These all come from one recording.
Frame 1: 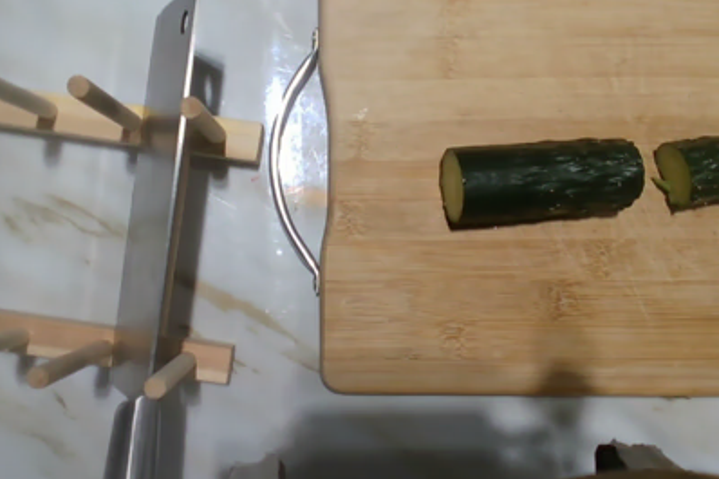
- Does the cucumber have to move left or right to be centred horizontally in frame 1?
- left
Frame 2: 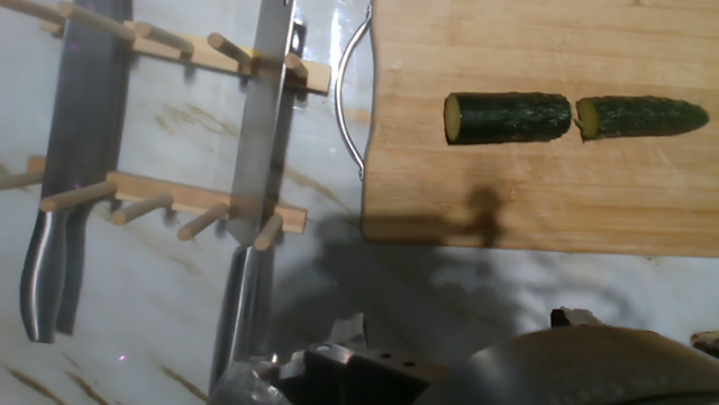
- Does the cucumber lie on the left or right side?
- right
